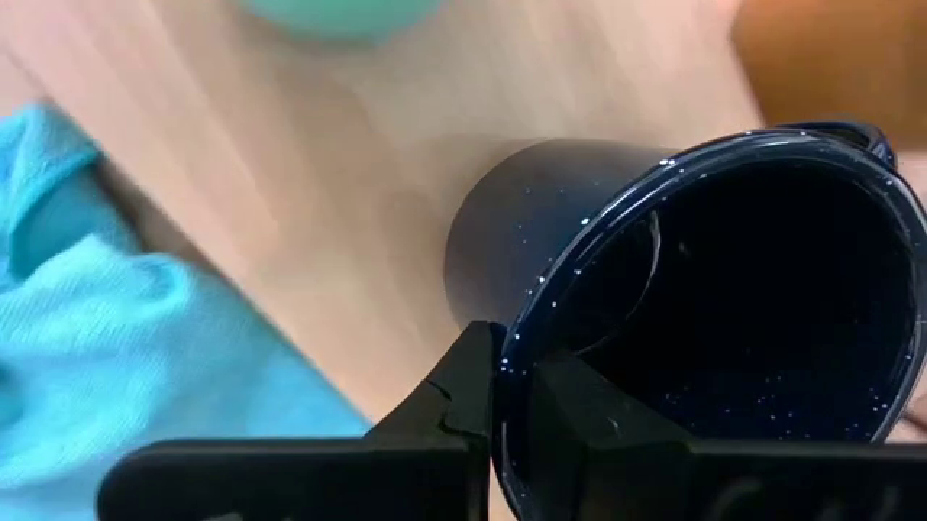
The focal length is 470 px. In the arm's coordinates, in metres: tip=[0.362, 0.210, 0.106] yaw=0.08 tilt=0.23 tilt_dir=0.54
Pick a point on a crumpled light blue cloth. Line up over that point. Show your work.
Crumpled light blue cloth: at (86, 333)
Going straight down, the gripper lands at: (457, 271)
Offset right in the picture ≈ -0.125 m
Offset up in the picture ≈ -0.014 m
Picture right, in the arm's axes = (cos(yaw), sin(yaw)) = (cos(0.08), sin(0.08)) = (0.997, 0.080)
Picture up, in the arm's axes = (-sin(yaw), cos(yaw)) = (-0.080, 0.997)
Move = offset right · picture right + offset up · picture up = -0.125 · (0.997, 0.080) + (-0.014) · (-0.080, 0.997) = (-0.124, -0.024) m
Goal = tip + move = (0.362, 0.210) + (-0.124, -0.024) = (0.238, 0.186) m
Length of the move = √((-0.124)² + (-0.024)²) = 0.126 m
Already lined up (within 0.02 m)? 0.126 ≥ 0.02, so no
